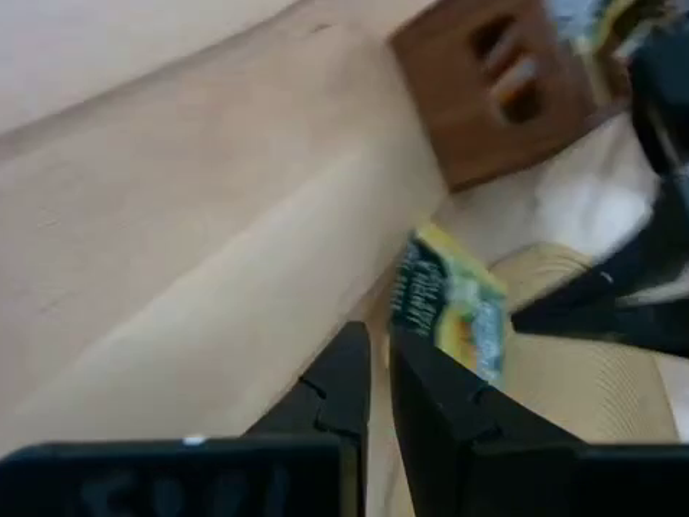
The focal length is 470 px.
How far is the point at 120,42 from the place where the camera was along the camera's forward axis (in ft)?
0.417

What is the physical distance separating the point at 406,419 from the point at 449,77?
0.523 feet

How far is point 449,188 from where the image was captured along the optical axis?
0.220 m

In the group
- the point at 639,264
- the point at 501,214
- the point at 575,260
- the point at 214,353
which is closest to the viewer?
the point at 214,353

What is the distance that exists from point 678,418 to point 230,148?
0.442 metres

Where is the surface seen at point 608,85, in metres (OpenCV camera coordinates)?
(0.162, -0.106, 0.286)

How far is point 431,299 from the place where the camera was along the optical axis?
0.179m

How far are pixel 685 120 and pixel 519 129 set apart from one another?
59 millimetres

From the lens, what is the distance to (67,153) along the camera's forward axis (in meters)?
0.112

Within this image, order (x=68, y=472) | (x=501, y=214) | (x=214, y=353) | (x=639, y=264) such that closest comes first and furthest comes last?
1. (x=68, y=472)
2. (x=214, y=353)
3. (x=639, y=264)
4. (x=501, y=214)

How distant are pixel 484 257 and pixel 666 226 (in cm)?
8.0

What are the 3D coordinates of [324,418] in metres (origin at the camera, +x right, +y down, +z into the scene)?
(-0.003, 0.022, 0.064)

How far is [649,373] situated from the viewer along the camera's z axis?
360 millimetres

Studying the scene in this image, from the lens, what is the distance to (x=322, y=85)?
178mm

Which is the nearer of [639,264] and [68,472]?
[68,472]

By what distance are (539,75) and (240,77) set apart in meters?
0.111

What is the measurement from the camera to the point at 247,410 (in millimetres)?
131

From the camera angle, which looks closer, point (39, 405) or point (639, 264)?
point (39, 405)

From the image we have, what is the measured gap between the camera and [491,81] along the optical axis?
0.624 feet

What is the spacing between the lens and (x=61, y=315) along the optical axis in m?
0.105

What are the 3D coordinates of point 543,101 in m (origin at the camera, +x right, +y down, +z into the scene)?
(0.077, -0.060, 0.180)

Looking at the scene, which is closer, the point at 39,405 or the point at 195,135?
the point at 39,405

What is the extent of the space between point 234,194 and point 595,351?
0.262 meters
